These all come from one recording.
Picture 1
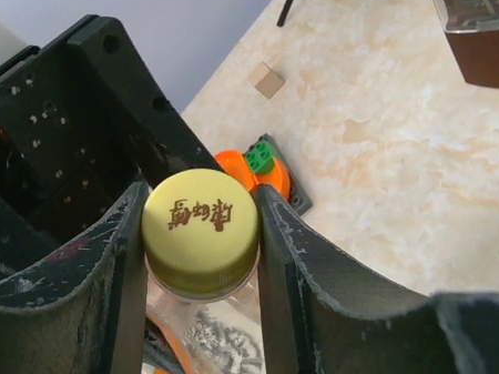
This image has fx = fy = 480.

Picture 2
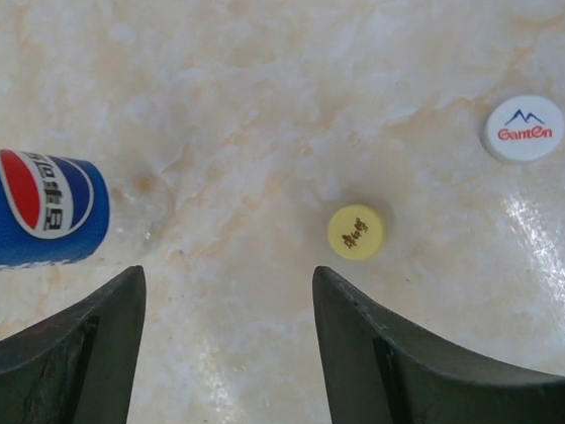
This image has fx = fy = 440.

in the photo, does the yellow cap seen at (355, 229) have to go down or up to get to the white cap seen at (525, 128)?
up
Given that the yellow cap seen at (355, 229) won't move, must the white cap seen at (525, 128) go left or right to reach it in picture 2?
left
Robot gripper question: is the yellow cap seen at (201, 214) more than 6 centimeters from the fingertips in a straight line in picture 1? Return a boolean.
False
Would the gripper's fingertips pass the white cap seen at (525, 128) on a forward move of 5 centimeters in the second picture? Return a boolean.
False
